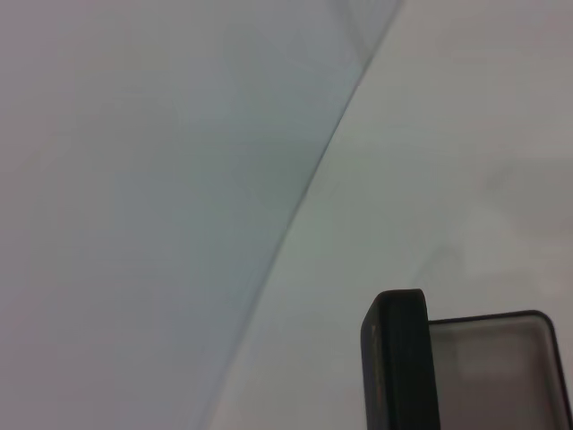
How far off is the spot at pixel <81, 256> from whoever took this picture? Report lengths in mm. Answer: 339 millimeters from the camera.
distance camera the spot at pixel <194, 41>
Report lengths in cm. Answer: I'd estimate 35.8 centimeters.
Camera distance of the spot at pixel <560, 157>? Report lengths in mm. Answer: It's 377 millimeters away.
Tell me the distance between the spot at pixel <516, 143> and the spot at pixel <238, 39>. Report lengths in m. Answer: About 0.214 meters apart.
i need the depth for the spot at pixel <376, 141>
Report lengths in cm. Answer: It's 47.5 centimeters away.
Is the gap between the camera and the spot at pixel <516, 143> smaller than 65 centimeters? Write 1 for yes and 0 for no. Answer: 1
